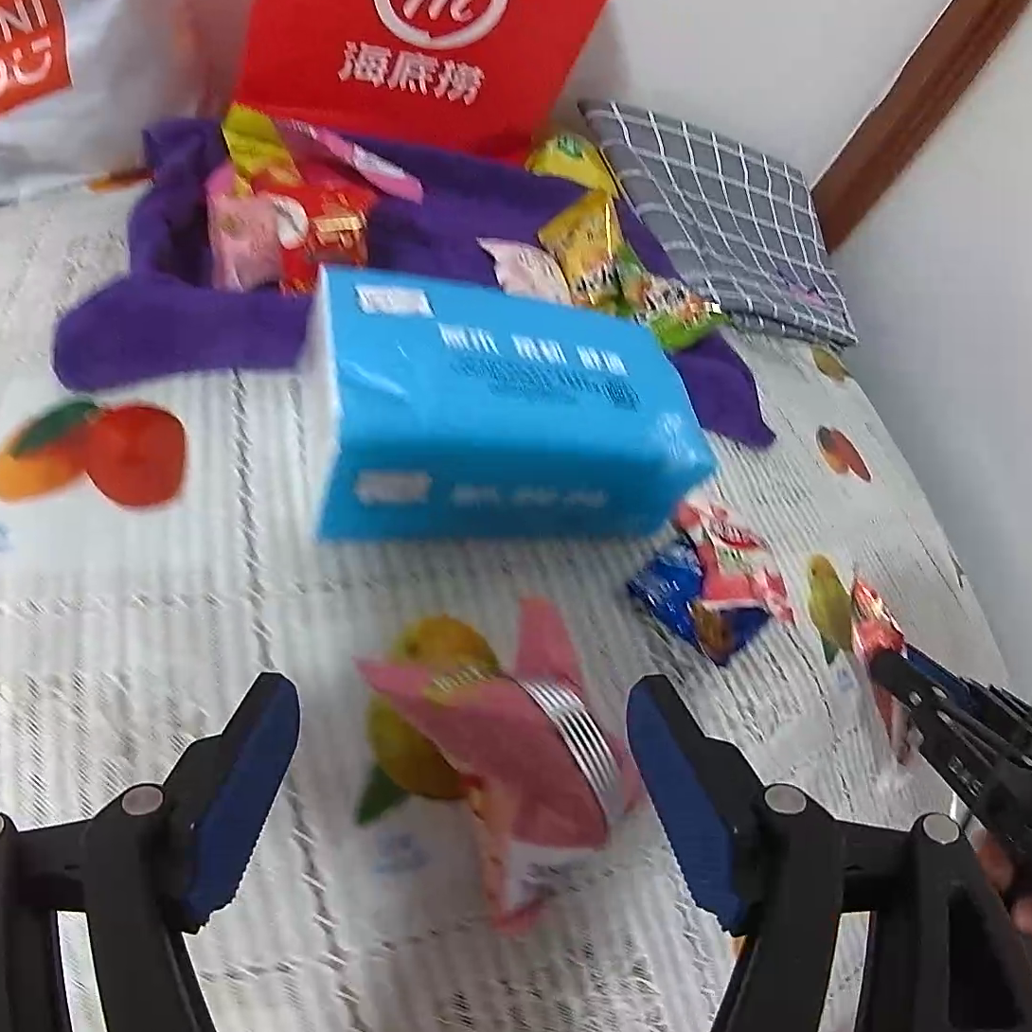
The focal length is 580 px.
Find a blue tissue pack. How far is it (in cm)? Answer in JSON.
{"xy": [501, 407], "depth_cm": 18.5}
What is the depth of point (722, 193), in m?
0.465
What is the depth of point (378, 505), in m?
0.191
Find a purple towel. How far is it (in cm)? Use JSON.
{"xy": [169, 320], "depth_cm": 19.7}
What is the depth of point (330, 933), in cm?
13.5
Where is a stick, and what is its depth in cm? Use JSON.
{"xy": [876, 623], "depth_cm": 24.1}
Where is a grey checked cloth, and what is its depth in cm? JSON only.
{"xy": [728, 216], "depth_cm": 46.4}
